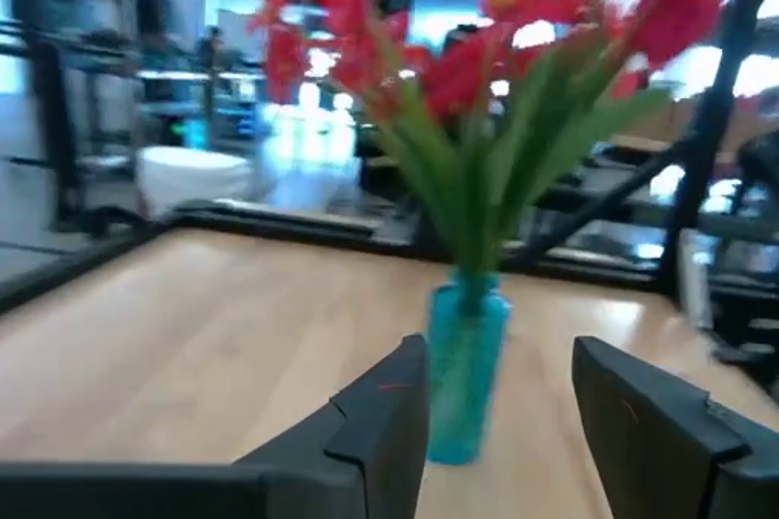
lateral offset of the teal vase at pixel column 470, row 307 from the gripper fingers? Left: 0.1 cm.
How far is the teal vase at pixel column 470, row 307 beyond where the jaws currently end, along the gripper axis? Approximately 19.8 cm.
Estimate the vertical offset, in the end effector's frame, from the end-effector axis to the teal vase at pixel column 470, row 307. Down: 7.0 cm.
